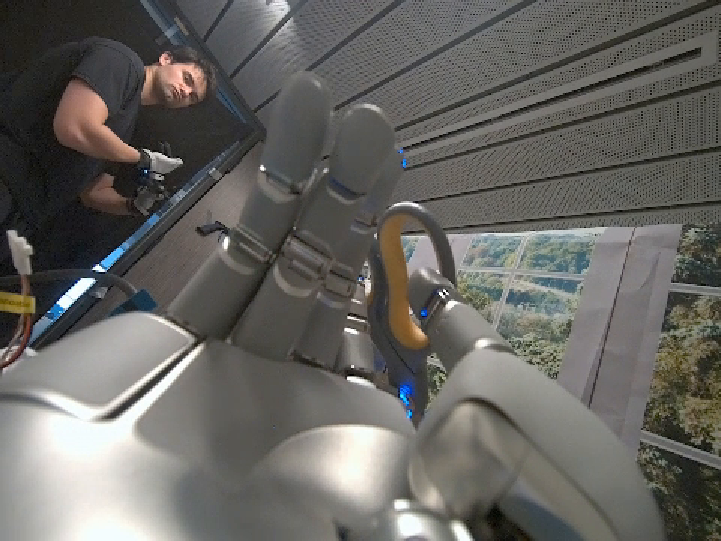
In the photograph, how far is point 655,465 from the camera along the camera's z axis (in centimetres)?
38.8

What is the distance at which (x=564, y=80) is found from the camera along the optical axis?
1128mm

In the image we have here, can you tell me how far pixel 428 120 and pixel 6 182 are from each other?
1.411 metres

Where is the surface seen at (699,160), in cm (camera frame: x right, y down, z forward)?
(106.6, -32.0, 108.5)

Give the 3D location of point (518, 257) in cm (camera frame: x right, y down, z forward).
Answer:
(30.0, -2.2, 64.1)

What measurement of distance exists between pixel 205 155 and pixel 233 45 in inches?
21.65

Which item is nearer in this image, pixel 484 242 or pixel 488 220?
pixel 484 242

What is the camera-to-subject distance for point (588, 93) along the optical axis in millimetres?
1116

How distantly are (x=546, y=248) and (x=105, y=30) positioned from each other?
2251 mm

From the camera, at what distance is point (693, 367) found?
1.372ft

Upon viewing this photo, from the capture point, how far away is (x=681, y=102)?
101.7 centimetres

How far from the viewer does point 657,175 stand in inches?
46.25

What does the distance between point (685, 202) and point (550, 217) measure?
425mm

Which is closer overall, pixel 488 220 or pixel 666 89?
pixel 666 89

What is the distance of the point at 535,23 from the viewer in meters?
1.067

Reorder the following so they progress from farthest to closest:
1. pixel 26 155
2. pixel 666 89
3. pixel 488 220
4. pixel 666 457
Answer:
pixel 488 220, pixel 666 89, pixel 26 155, pixel 666 457

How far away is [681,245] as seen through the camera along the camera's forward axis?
1.625 feet

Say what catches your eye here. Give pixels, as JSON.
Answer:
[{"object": "person", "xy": [65, 128]}]
